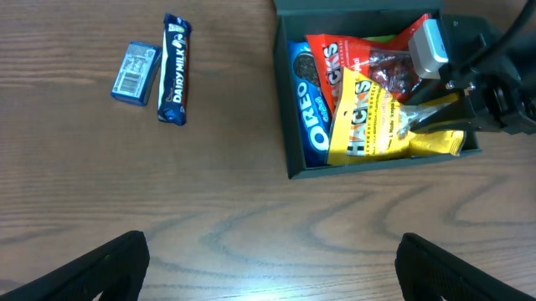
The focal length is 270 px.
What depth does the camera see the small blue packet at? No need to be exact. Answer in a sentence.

The range from the camera to the small blue packet is 34 cm.

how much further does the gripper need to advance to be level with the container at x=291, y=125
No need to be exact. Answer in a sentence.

The approach depth from the fingertips to the container is about 22 cm.

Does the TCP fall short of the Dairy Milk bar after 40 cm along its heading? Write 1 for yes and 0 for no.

0

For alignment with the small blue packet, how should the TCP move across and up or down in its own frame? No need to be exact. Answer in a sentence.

In its own frame, the gripper should go toward the small blue packet by 17 cm to the left and 1 cm up.

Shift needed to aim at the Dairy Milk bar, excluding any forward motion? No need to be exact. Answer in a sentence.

In the plane at right angles to the fingers, the tool must move to align with the Dairy Milk bar by 12 cm to the left and 2 cm up.

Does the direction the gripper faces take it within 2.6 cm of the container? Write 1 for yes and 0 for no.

0

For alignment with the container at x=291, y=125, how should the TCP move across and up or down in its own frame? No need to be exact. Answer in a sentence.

In the gripper frame, pointing the fingers straight at the container at x=291, y=125 calls for a shift of 2 cm to the right and 4 cm down.

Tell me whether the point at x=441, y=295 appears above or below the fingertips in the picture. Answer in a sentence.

In the picture, the point at x=441, y=295 is below the fingertips.

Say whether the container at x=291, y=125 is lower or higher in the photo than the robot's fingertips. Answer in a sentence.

The container at x=291, y=125 is higher in the photo.

